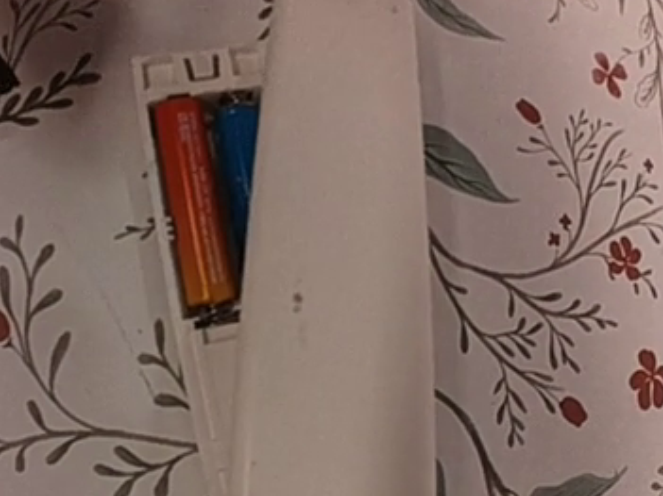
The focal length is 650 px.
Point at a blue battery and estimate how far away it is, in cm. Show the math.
Position in the image: (235, 119)
Edges: (237, 104), (237, 263)
Size in pixels = 263 - 104 = 159 px
Actual size ≈ 3.2 cm
Distance from the camera = focal length · actual size / size in pixels = 650 · 3.2 / 159 = 13.1 cm
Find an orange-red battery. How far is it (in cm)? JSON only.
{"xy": [186, 153], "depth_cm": 12.3}
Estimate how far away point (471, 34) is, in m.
0.165
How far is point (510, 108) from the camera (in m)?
0.166
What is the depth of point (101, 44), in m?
0.143
